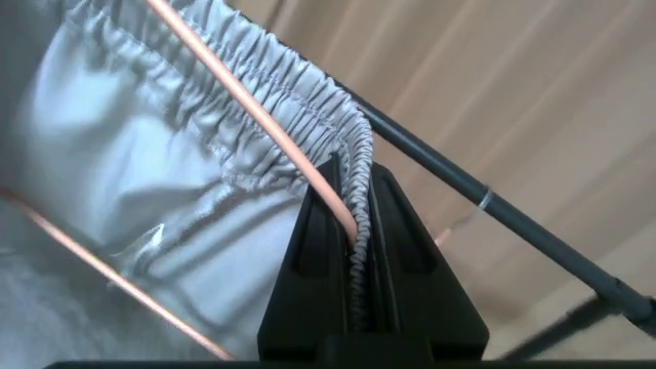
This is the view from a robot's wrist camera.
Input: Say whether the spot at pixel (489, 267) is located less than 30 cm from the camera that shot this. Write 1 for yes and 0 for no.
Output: 0
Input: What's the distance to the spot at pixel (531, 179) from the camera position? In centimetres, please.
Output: Approximately 56.9 cm.
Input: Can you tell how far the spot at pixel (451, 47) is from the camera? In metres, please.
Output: The depth is 0.512 m.
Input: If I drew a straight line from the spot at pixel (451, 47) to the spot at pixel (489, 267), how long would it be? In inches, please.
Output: Roughly 16.8 in.
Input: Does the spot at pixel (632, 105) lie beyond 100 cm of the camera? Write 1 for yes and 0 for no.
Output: 0
